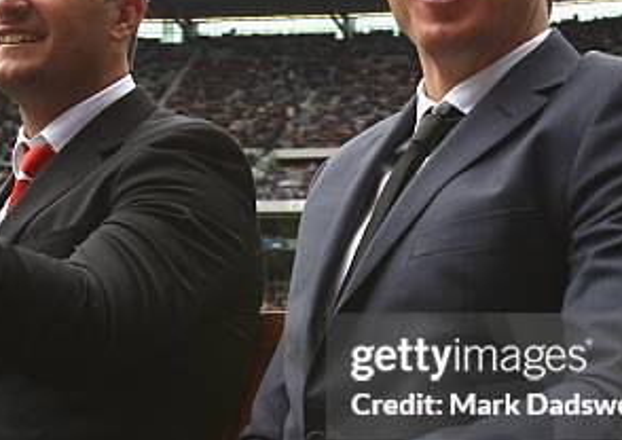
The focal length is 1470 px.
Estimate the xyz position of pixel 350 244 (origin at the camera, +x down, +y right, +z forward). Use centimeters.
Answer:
(4, 6, 243)

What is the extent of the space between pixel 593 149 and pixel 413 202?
0.27 m

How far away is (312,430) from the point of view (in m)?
2.25

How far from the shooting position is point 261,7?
50.5 metres

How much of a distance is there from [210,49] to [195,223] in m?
50.1

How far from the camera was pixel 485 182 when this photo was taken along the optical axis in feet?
7.20

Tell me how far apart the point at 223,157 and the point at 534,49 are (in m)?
0.82

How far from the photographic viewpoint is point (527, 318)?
2.12 meters

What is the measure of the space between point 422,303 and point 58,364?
70cm

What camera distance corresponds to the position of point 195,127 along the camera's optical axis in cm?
301

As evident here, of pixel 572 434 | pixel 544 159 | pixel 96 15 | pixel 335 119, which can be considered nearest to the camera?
pixel 572 434

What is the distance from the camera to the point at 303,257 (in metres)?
2.53

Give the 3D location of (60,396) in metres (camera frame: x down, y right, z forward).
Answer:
(0.33, -0.46, 2.70)

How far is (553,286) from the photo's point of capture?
2136 mm

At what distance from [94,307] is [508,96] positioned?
0.77m

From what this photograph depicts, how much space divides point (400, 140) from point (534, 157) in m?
0.50

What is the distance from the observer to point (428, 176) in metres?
2.25

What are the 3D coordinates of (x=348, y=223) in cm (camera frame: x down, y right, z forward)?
(1, 6, 247)

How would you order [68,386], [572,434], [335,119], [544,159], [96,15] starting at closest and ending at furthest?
[572,434]
[544,159]
[68,386]
[96,15]
[335,119]

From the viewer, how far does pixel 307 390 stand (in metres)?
2.28

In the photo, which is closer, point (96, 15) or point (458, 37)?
point (458, 37)

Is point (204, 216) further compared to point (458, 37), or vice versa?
point (204, 216)

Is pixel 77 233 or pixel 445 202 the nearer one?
pixel 445 202
